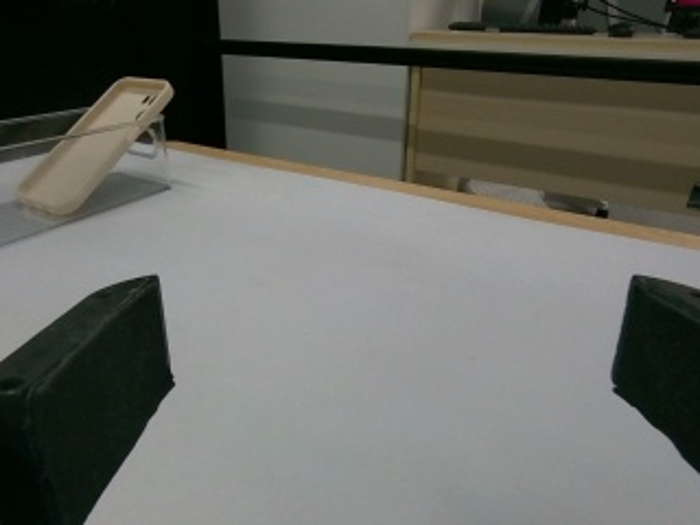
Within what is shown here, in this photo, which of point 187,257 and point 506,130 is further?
point 506,130

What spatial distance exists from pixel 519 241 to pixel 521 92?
1.14 metres

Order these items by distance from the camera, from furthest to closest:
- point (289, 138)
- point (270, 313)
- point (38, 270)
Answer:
point (289, 138) > point (38, 270) > point (270, 313)

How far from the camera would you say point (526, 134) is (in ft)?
4.62

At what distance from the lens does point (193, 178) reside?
20.76 inches

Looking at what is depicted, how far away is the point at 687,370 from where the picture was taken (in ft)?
0.27

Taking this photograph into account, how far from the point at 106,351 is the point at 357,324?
8.52 inches

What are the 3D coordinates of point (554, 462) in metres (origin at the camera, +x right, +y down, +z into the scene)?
(0.084, 0.082, 0.195)

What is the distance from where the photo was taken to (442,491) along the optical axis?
183 mm

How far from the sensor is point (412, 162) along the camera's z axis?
5.305 feet

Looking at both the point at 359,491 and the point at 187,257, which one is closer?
the point at 359,491

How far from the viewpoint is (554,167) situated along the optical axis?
1.41m

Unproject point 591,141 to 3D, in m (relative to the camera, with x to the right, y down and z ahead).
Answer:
(0.677, -0.340, 1.328)

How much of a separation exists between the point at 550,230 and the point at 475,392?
0.23 metres

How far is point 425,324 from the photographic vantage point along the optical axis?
11.13 inches

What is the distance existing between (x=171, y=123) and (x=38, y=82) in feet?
1.29

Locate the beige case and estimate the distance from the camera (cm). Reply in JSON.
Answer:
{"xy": [90, 141], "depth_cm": 40.9}

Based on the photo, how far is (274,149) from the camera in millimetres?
1821
